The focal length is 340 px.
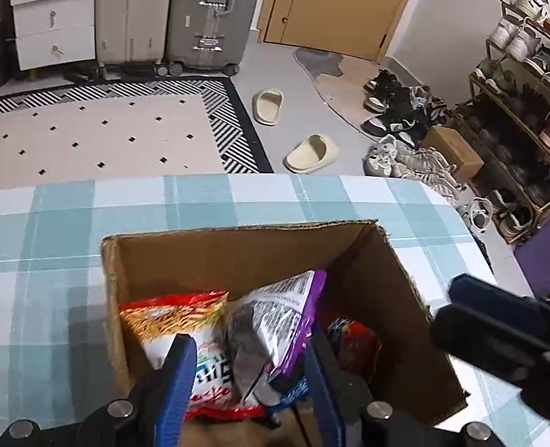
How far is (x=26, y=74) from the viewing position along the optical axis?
4.515 feet

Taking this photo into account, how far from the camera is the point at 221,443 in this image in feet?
0.718

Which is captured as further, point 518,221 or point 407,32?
point 407,32

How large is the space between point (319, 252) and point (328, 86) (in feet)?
6.535

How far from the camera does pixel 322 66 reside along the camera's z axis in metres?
2.233

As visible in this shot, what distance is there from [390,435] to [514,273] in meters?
1.858

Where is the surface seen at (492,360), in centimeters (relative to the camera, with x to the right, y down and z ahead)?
(7.3, 4.2, 8.9)

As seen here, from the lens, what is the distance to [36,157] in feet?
3.490

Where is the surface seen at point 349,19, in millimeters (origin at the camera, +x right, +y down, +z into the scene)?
(603, -1610, 2287)

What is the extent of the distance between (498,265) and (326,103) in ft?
4.156

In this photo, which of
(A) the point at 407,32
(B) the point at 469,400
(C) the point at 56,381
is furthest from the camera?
(A) the point at 407,32

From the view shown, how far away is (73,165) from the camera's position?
1083 mm

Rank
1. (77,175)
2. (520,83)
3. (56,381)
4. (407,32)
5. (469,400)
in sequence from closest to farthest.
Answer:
(56,381) < (469,400) < (77,175) < (520,83) < (407,32)

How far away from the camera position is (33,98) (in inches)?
50.64

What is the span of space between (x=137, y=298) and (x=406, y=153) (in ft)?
5.354

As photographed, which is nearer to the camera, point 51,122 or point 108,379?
point 108,379

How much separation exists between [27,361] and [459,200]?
1788 mm

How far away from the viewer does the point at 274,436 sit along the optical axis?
232 millimetres

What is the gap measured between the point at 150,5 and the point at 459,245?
158.6cm

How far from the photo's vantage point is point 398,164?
1.543 meters

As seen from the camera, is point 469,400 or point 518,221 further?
point 518,221

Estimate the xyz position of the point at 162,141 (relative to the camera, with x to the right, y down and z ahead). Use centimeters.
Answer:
(-44.1, -33.3, 127.4)

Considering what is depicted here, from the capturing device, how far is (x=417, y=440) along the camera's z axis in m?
0.059
